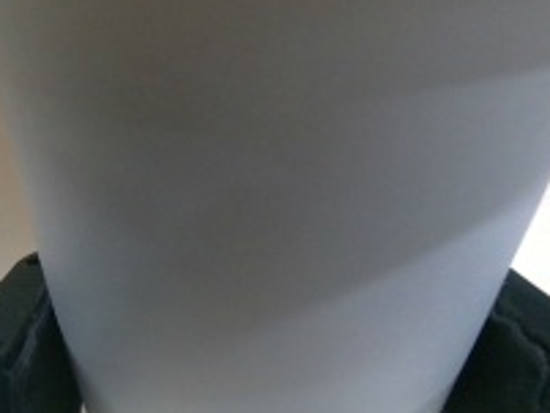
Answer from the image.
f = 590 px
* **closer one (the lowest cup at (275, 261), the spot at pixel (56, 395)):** The lowest cup at (275, 261)
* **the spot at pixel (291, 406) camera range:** 66 millimetres
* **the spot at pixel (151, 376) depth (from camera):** 66 millimetres
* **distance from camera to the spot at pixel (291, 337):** 60 millimetres
